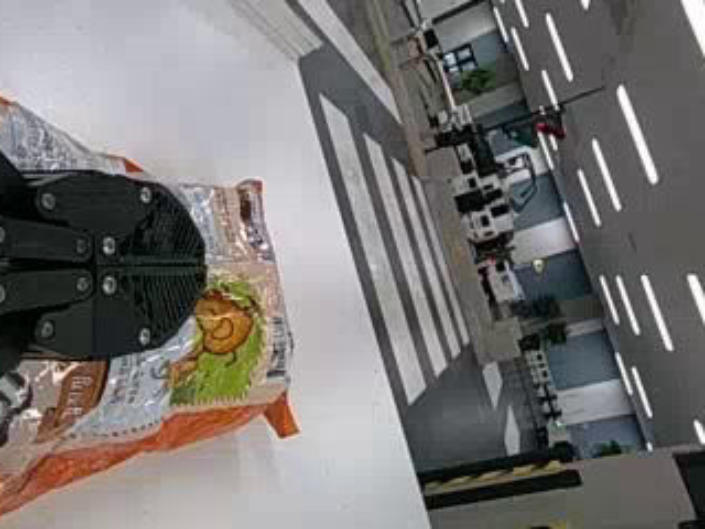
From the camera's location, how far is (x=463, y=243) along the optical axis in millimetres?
7624

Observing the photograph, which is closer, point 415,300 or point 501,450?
point 415,300

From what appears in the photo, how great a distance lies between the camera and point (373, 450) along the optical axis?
1.621 ft

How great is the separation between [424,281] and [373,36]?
387.1cm

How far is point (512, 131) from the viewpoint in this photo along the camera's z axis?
6281mm

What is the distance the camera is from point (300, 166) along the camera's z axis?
1.832 ft

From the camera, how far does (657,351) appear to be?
832.8cm

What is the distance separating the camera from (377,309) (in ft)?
10.27

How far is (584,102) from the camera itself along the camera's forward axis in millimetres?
7818

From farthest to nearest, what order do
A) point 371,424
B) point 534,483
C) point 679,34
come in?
1. point 679,34
2. point 534,483
3. point 371,424

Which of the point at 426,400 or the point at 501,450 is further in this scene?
the point at 501,450

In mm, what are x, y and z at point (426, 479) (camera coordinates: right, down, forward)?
(398, 1161, 2578)

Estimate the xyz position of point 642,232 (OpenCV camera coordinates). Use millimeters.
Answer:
(4270, -472, 7001)

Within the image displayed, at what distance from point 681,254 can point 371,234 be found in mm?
4293

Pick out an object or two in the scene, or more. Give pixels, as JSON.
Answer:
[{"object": "orange bag", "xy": [225, 364]}]

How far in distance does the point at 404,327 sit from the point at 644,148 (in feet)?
13.48

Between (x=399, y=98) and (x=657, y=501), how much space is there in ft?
19.04

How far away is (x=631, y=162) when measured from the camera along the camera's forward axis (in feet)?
20.91
